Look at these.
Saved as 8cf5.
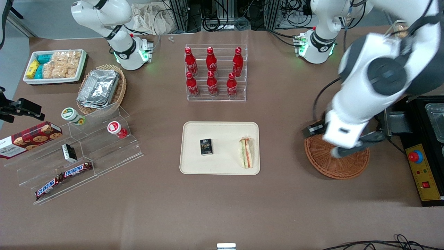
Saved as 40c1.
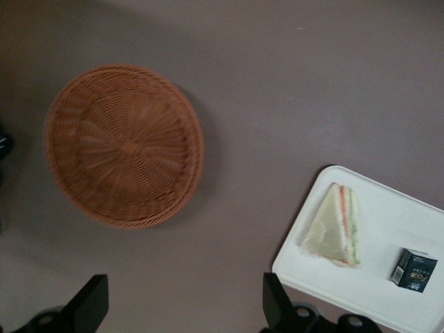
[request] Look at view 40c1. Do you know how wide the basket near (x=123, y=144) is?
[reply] 29.1cm, roughly.
